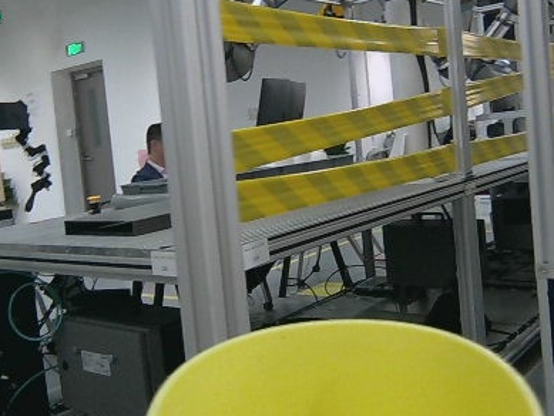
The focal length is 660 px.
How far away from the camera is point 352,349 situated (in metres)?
0.16

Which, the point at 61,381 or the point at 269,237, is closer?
the point at 269,237

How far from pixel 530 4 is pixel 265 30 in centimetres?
70.1

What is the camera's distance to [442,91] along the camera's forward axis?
2.11 meters

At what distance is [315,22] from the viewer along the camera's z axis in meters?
1.58

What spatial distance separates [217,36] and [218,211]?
0.10 m

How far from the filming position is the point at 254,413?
15.1cm

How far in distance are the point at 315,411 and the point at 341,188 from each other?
153.1cm

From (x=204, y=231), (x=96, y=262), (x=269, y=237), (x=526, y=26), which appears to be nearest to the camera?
(x=204, y=231)

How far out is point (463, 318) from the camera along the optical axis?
2.23m

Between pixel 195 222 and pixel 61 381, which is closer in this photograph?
pixel 195 222

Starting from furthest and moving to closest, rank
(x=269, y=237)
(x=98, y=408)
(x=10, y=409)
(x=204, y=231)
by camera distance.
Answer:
(x=10, y=409), (x=98, y=408), (x=269, y=237), (x=204, y=231)

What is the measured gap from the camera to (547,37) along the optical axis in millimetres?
849

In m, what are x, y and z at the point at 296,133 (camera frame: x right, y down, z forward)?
(0.047, -0.175, 1.534)

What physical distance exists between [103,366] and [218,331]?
1718 mm

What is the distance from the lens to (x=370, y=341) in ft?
0.52

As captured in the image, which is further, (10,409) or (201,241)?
(10,409)

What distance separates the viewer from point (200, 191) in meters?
0.38

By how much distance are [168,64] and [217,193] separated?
78mm

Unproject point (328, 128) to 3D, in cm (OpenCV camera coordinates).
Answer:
(12.7, -19.6, 162.9)

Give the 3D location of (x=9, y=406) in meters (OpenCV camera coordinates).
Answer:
(-0.879, 0.651, 2.225)

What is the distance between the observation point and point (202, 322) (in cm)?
38.9

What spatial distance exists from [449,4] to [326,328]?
2.11 meters
